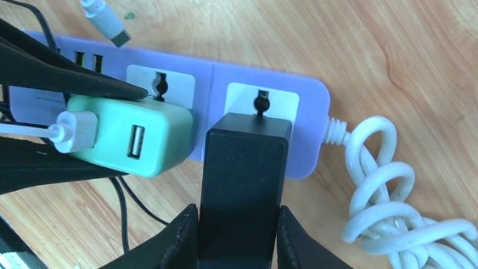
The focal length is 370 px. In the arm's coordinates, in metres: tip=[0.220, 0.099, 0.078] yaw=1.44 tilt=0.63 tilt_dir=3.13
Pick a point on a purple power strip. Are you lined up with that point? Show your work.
Purple power strip: pixel (37, 105)
Spot straight below the gripper: (238, 213)
Gap right in the image ≈ -0.101 m
Gap up in the image ≈ 0.040 m
Image right, in the arm's axes = (cos(yaw), sin(yaw)) = (cos(1.44), sin(1.44)) = (0.130, 0.991)
Image up, in the arm's axes = (-sin(yaw), cos(yaw)) = (-0.991, 0.130)
Move = gap right × image right + gap up × image up = -0.101 × (0.130, 0.991) + 0.040 × (-0.991, 0.130) = (-0.053, -0.095) m
New position = tip + move = (0.220, 0.099) + (-0.053, -0.095) = (0.167, 0.004) m
Length of the move = √((-0.053)² + (-0.095)²) = 0.109 m
Lined up (within 0.02 m)? 0.109 ≥ 0.02, so no
